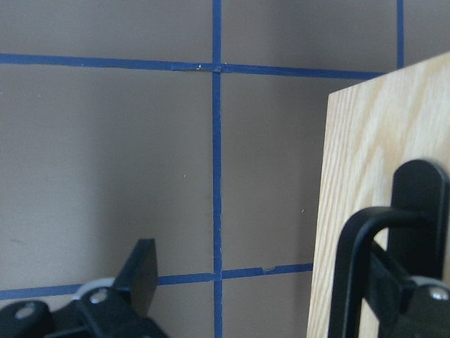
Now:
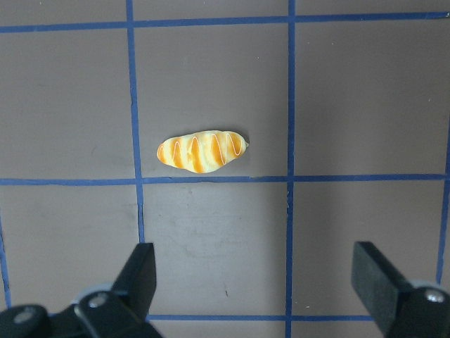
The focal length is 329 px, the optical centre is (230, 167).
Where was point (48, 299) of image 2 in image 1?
out of view
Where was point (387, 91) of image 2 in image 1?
[126, 165]
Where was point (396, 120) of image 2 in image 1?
[141, 203]
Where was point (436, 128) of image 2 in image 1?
[198, 213]
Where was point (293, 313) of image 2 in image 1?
out of view
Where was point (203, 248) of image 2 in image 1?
out of view
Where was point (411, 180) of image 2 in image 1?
[170, 285]
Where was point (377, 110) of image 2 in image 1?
[113, 191]
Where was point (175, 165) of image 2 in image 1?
out of view
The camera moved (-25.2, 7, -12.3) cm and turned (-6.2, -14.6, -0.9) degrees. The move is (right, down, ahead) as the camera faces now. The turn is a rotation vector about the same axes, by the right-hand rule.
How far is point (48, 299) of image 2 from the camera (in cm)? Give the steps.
Same point in image 1: out of view, so can't triangulate
Estimated depth ~ 56.7 cm
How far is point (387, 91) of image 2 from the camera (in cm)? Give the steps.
Same point in image 1: (126, 165)
Lens distortion: small
Corrected for the turn = (126, 165) rotated by (6.2, 14.6, 0.9) degrees = (213, 129)
Disparity in x = 213 - 387 = -174 px
Pixels from centre = 213 - 230 = -17 px
Depth = (focal length * move right - pixels from centre * move ahead) / disparity = (329 * (-25.2) - (-17) * (-12.3)) / (-174) = (-8290.8 - 209.1) / (-174) = -8499.9 / (-174) = 48.9 cm
